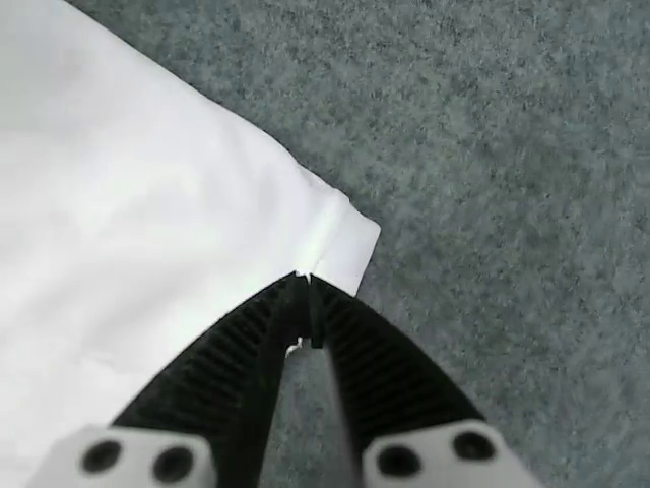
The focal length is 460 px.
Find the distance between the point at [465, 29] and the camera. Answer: 8.4 in
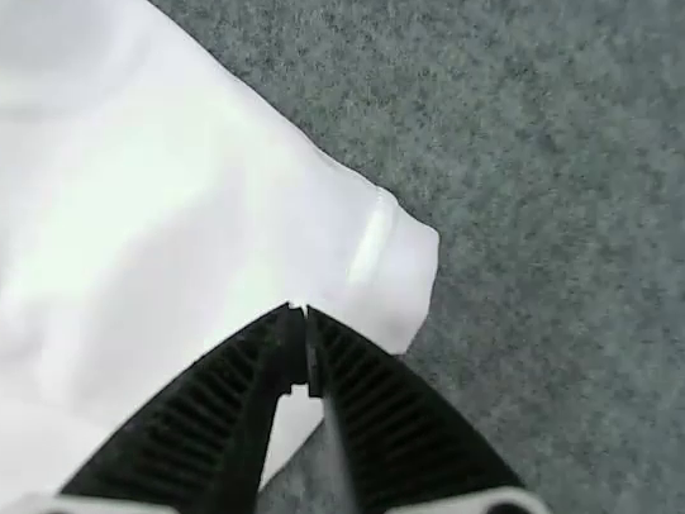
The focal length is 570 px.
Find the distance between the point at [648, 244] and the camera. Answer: 10.4 in
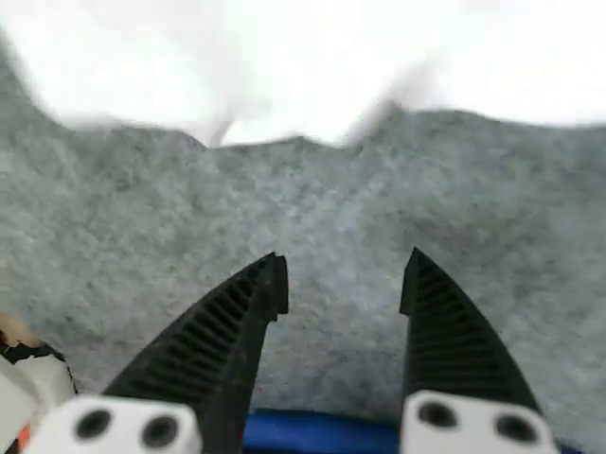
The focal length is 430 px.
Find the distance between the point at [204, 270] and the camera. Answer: 6.5 in
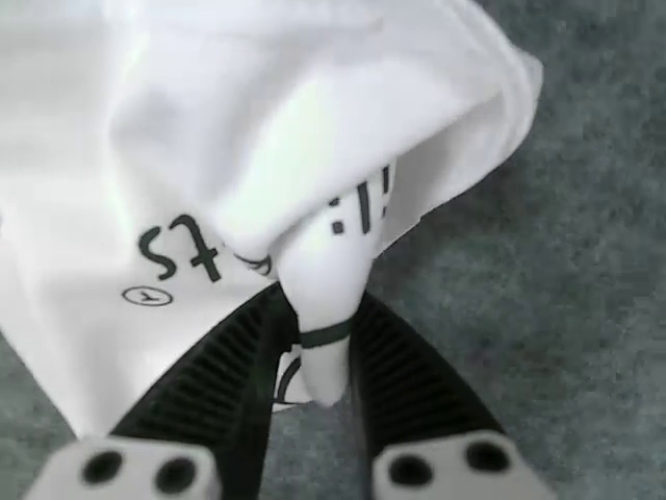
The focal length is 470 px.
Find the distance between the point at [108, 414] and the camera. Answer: 7.1 in
